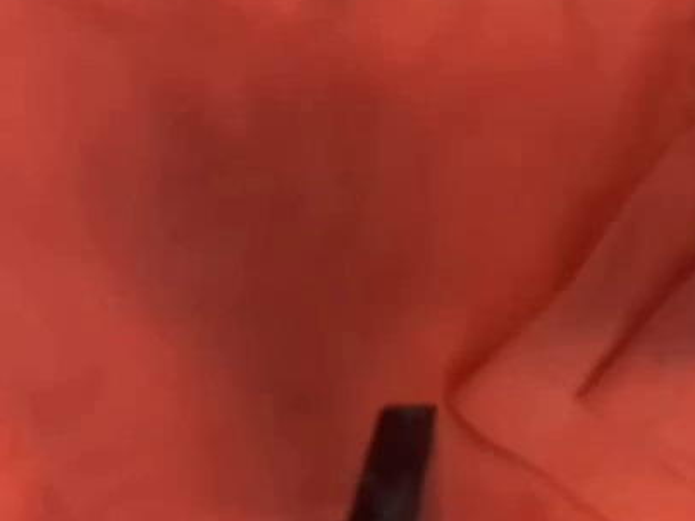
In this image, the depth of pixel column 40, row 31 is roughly 0.17 m.
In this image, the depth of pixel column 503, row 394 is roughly 0.20 m.
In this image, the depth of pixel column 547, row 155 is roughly 0.20 m.
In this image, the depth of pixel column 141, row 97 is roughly 0.18 m.
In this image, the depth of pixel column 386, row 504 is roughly 0.13 m.
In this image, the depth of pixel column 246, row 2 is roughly 0.18 m.
